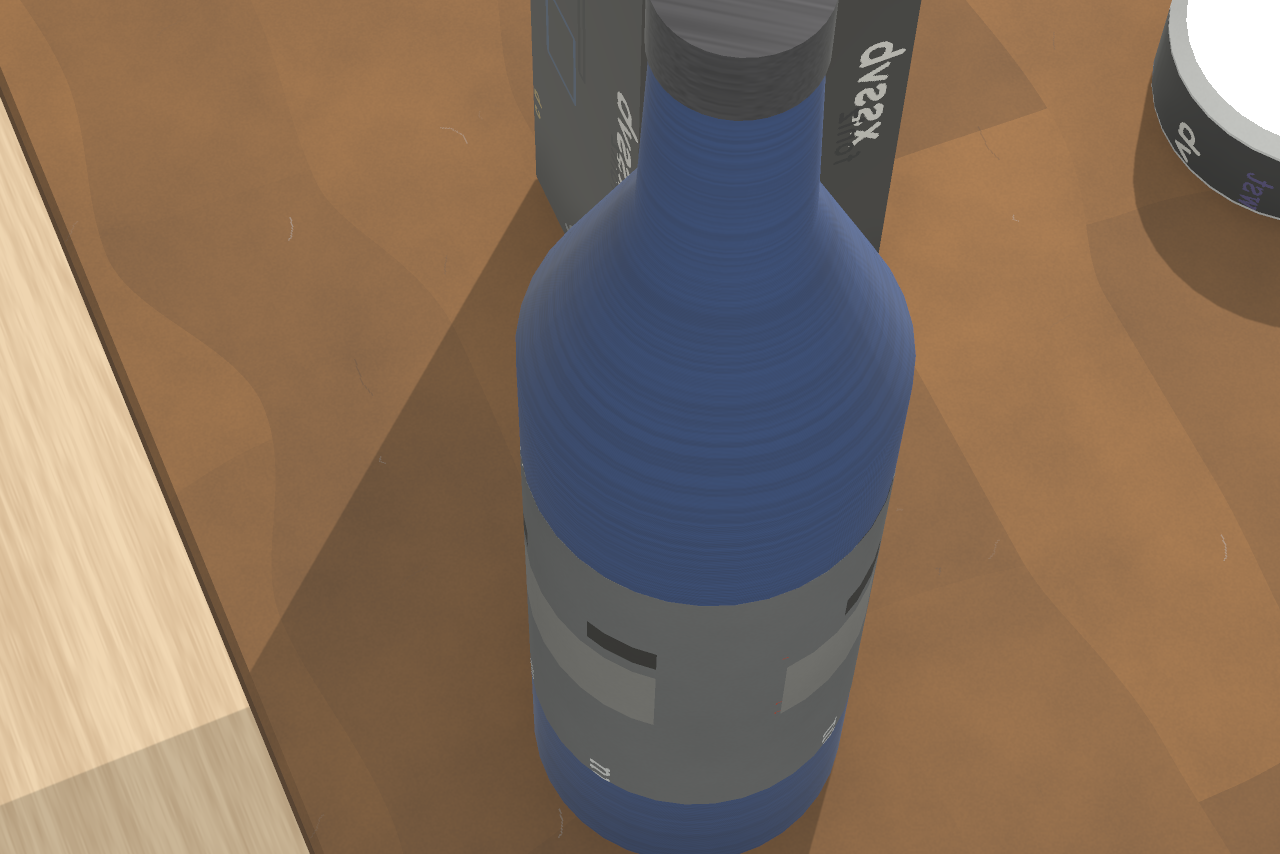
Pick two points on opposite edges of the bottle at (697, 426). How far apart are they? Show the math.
True size ≈ 7.3 cm
Opposite edges: (519, 426), (903, 426)
Size in the image = 903 - 519 = 384 px
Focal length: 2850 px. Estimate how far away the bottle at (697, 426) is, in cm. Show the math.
Distance = focal length * true size / size in the image = 2850 * 7.3 / 384 = 54.2 cm
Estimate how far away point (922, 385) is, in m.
0.749
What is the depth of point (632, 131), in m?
0.654
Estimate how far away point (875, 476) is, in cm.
53.9
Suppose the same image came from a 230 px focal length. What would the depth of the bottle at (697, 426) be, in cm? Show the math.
Distance = focal length * true size / size in the image = 230 * 7.3 / 384 = 4.4 cm
